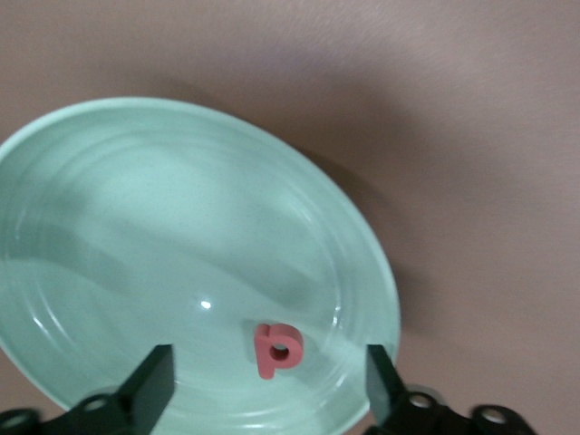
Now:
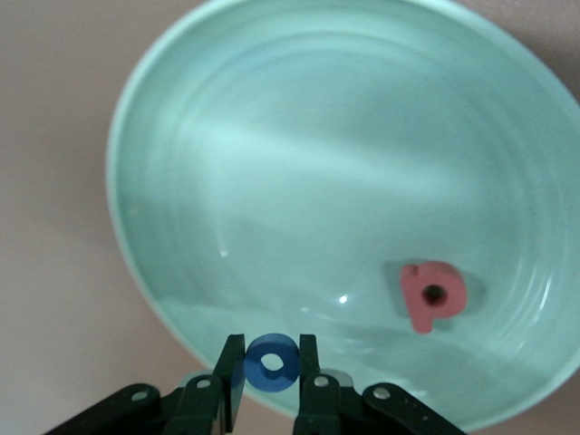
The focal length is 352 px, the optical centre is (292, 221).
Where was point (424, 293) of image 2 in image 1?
[272, 348]
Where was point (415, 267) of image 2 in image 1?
[268, 327]
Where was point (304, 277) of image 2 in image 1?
[172, 324]
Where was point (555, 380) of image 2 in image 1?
[352, 419]
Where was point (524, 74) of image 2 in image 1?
[354, 219]
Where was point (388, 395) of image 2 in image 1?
on the gripper
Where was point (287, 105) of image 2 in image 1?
[179, 183]
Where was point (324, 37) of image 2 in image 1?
[220, 147]
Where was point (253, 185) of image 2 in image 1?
[135, 240]
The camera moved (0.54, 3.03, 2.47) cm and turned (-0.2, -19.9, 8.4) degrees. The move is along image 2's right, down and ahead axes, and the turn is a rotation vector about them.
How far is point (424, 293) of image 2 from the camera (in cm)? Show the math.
Same point in image 1: (272, 348)
Lens distortion: small
Without the rotation = (272, 348) rotated by (0.2, 19.9, -8.4) degrees = (417, 345)
Parallax in y = 345 - 293 = 52 px
Pixels from centre = 345 - 221 = 124 px
Depth = (focal length * move down - pixels from centre * move ahead) / parallax = (352 * 3.03 - 124 * 2.47) / 52 = (1066.56 - 306.28) / 52 = 760.28 / 52 = 14.6 cm
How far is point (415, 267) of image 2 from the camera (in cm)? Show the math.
Same point in image 1: (268, 327)
Lens distortion: small
Without the rotation = (268, 327) rotated by (0.2, 19.9, -8.4) degrees = (409, 324)
Parallax in y = 324 - 267 = 57 px
Pixels from centre = 324 - 221 = 103 px
Depth = (focal length * move down - pixels from centre * move ahead) / parallax = (352 * 3.03 - 103 * 2.47) / 57 = (1066.56 - 254.41) / 57 = 812.15 / 57 = 14.2 cm
